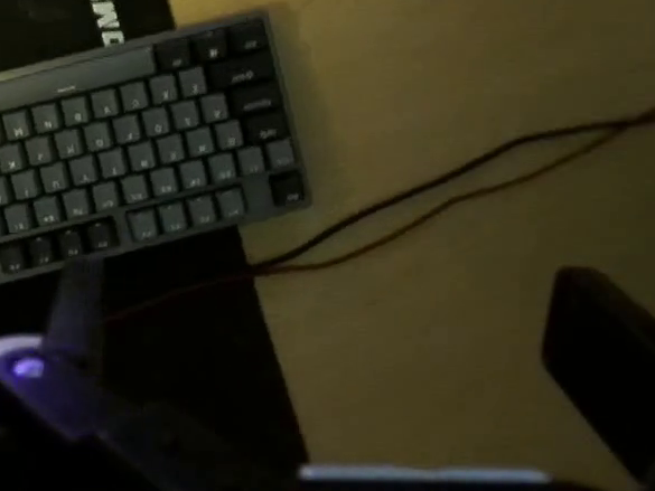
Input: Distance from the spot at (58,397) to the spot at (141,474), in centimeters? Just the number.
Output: 2.5
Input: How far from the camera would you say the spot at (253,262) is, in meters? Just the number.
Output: 0.559
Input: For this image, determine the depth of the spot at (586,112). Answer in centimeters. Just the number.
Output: 59.2
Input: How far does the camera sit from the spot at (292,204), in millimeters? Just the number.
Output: 535
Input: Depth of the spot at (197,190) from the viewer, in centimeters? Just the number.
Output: 52.1
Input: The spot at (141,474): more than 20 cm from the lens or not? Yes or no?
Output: no
